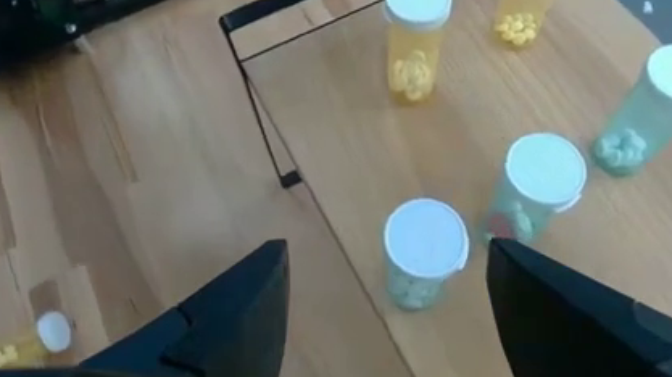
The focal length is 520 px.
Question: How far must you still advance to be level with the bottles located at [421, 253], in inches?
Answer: 1.8 inches

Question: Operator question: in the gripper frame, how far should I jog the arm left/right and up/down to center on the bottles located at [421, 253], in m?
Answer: right: 0.012 metres, then down: 0.025 metres

